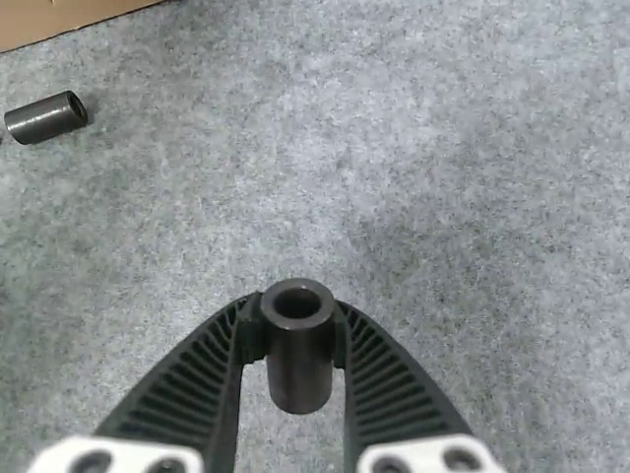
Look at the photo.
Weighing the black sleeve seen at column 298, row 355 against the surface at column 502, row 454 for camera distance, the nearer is the black sleeve seen at column 298, row 355.
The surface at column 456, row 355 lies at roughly 0.196 m from the camera.
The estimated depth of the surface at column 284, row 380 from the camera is 0.126 m.
